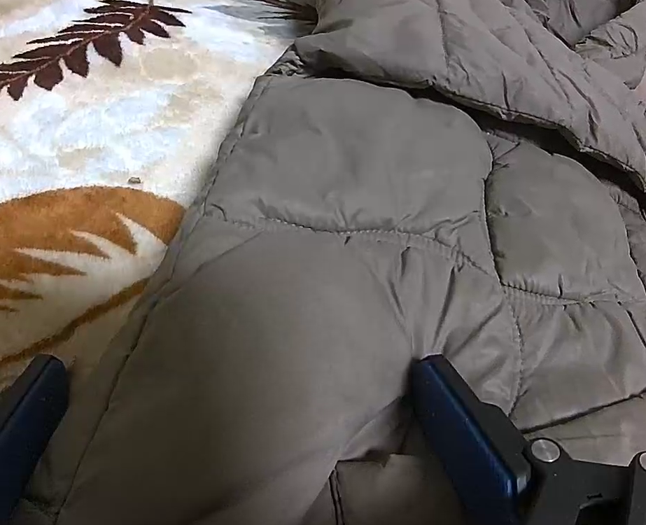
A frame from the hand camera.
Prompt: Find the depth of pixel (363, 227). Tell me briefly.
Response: Roughly 125 mm from the viewpoint.

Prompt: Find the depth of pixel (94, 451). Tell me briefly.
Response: Roughly 80 mm from the viewpoint.

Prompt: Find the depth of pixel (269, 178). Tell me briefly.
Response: Roughly 127 mm from the viewpoint.

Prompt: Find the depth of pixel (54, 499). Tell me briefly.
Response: Roughly 75 mm from the viewpoint.

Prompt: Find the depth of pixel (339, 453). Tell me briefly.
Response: Roughly 89 mm from the viewpoint.

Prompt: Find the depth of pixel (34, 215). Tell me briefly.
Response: Roughly 126 mm from the viewpoint.

